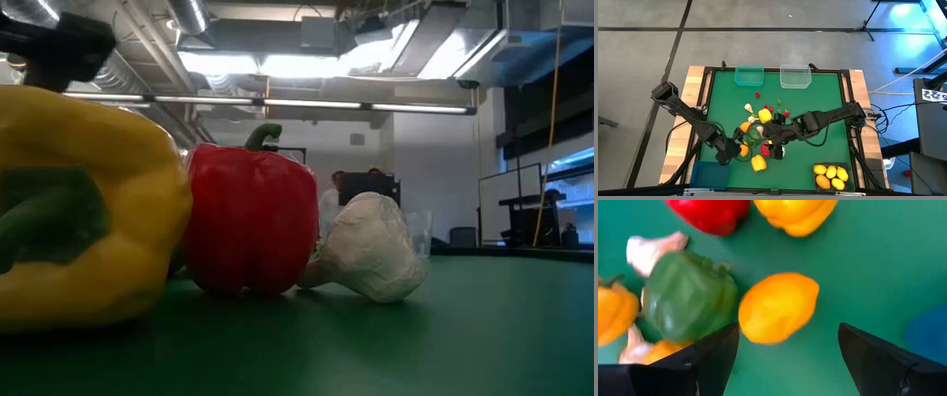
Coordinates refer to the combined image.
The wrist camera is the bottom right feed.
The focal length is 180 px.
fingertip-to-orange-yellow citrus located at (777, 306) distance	2.8 centimeters.
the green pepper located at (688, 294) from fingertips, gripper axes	8.1 centimeters to the left, 1.0 centimeters up, 4.0 centimeters forward.
